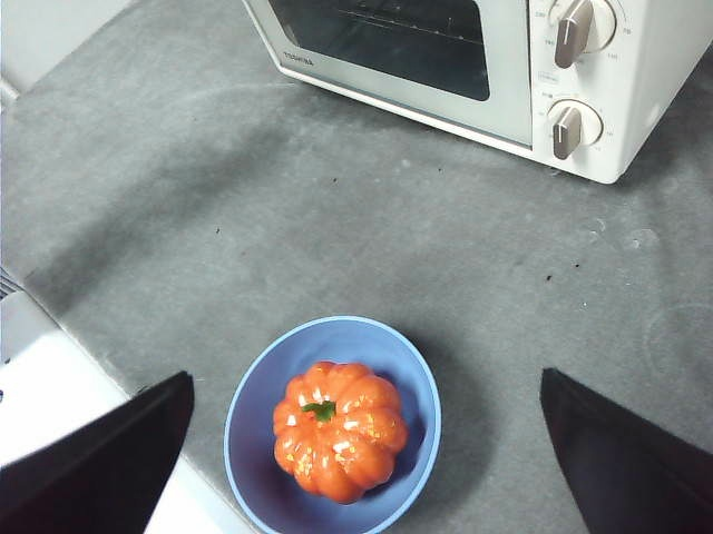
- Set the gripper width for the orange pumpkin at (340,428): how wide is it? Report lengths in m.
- 0.076m
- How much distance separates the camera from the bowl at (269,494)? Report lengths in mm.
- 306mm
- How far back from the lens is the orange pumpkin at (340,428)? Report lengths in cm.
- 29.2cm
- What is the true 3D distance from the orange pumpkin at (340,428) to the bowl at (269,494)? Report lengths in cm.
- 6.4cm
